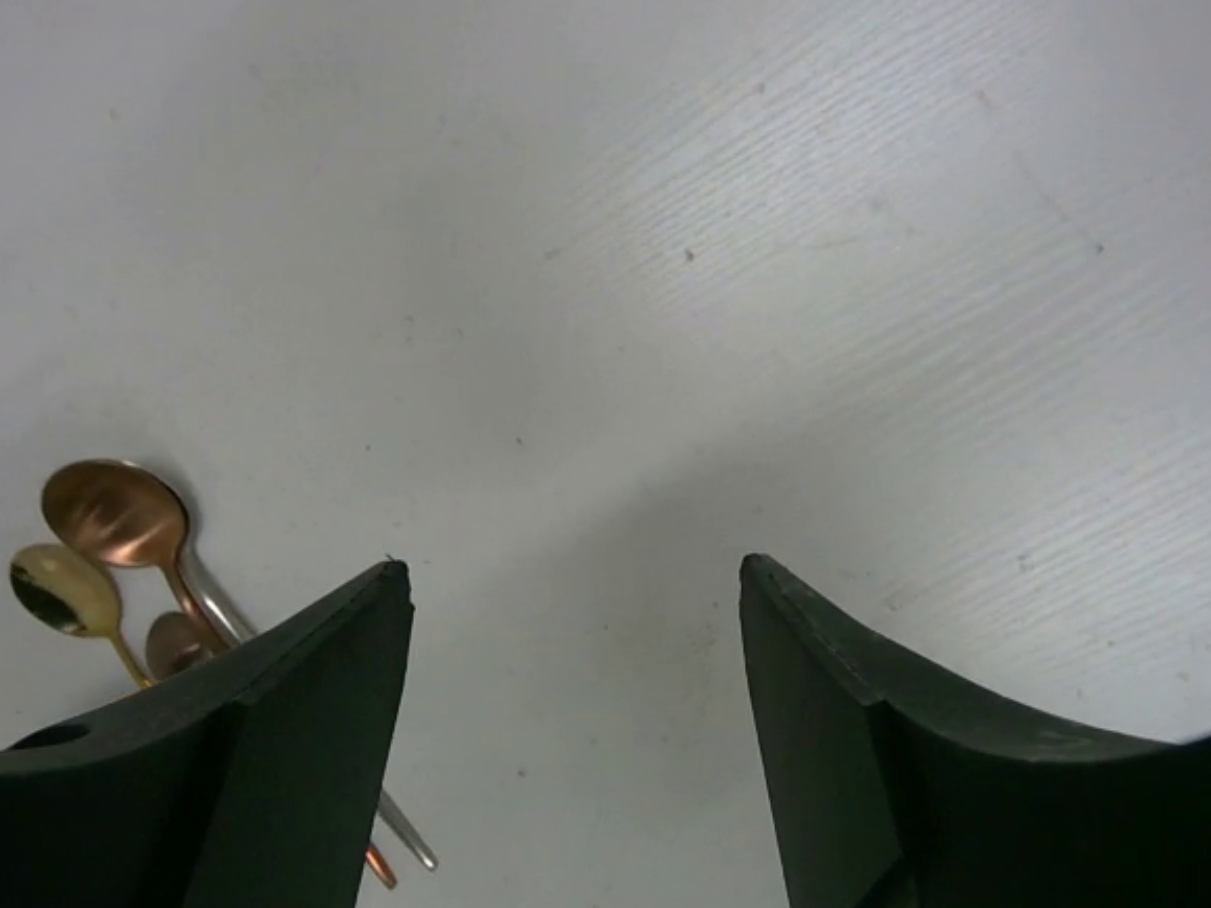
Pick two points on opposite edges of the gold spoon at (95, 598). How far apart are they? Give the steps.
True size ≈ 2.8 cm
Endpoints: (71, 635), (109, 578)
Apparent size = sqrt((109 - 71)^2 + (635 - 578)^2) = 69 px
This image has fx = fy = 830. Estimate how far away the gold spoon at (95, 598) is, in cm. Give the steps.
Distance from the camera = focal length * true size / apparent size = 830 * 2.8 / 69 = 33.7 cm
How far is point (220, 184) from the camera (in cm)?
30.0
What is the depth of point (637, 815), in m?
0.313
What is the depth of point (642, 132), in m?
0.268
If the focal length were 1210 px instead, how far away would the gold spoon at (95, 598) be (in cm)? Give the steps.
Distance from the camera = focal length * true size / apparent size = 1210 * 2.8 / 69 = 49.1 cm
